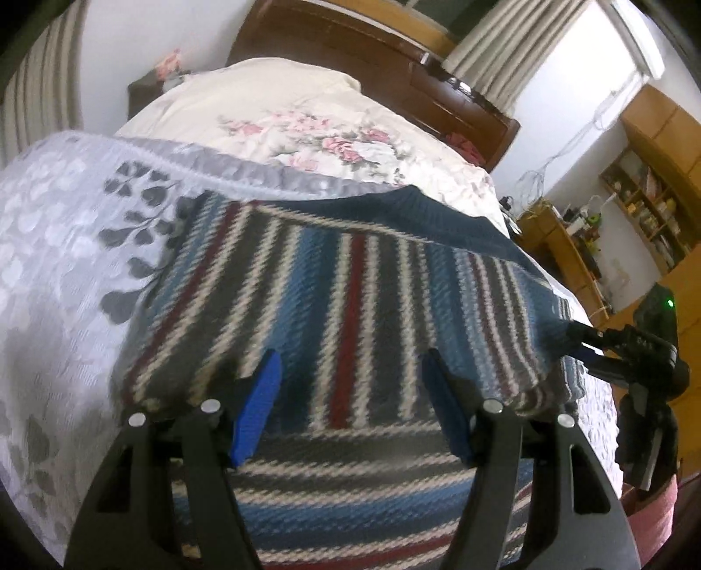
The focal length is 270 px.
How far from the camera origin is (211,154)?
23.6 cm

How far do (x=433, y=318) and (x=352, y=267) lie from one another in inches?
2.71

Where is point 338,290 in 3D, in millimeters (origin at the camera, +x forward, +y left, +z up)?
(183, 9, -1)

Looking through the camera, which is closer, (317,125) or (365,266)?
(365,266)

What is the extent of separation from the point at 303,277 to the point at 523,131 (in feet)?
6.60

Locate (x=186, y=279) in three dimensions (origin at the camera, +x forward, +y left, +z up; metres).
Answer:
(0.143, 0.101, 0.005)

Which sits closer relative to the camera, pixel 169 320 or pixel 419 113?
pixel 169 320

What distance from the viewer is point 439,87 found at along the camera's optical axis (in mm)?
1162

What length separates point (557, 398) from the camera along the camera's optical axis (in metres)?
0.19

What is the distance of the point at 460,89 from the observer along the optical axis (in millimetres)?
1164

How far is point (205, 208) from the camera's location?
0.569ft

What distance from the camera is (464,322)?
19.0 cm

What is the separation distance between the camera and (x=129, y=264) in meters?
0.14

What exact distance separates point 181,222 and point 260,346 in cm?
14.0

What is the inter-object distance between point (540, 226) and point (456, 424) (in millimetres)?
2415

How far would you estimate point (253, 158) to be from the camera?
1.856ft

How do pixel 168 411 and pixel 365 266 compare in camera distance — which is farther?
pixel 365 266

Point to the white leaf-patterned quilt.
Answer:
(58, 245)
